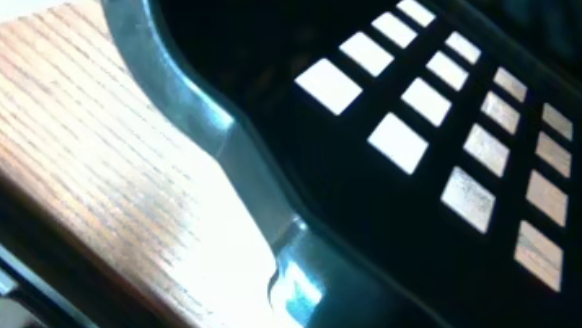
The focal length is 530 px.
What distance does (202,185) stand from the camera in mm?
181

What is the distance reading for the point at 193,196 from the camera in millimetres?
185

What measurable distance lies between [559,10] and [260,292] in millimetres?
131

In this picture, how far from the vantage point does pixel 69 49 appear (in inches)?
7.17

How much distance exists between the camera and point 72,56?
0.183 meters

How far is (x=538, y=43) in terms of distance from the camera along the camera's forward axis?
0.136 meters

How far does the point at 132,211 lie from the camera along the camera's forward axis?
200mm

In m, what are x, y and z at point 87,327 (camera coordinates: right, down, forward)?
(-0.078, 0.063, 0.207)

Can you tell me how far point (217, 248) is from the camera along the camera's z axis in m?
0.190

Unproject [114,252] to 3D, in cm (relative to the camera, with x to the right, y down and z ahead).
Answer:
(-6.9, 3.5, 21.3)

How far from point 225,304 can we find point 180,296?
2.0cm

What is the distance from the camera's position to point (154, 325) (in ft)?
0.704

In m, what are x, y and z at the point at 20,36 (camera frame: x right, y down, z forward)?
(-0.093, -0.044, 0.189)

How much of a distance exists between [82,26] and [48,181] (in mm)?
69

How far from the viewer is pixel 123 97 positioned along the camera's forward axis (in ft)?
0.593

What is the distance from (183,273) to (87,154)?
5.6 centimetres

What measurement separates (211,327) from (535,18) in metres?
0.157
